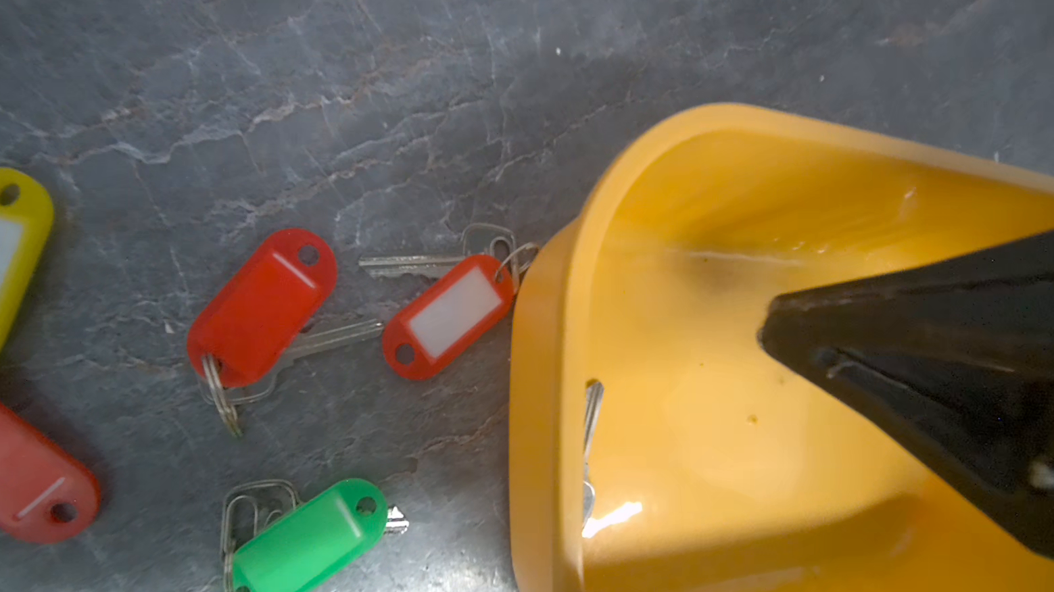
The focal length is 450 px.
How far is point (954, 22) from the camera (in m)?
0.243
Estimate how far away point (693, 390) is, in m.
0.183
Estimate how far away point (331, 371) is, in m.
0.141
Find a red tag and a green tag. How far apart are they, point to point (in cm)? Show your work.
Red tag: at (276, 291), depth ≈ 13.1 cm
Green tag: at (330, 530), depth ≈ 13.7 cm
Gap across the image ≈ 6.8 cm
Depth gap = 13.7 - 13.1 = 0.6 cm
Straight-line distance = sqrt(gap across the image^2 + depth gap^2) = sqrt(6.8^2 + 0.6^2) = 6.8 cm
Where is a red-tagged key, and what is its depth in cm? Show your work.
Location: (439, 325)
Opposite edges: (390, 365), (507, 270)
Size in pixels = sqrt((507 - 390)^2 + (365 - 270)^2) = 151 px
Real size ≈ 5.0 cm
Depth = focal length * real size / size in pixels = 450 * 5.0 / 151 = 14.9 cm
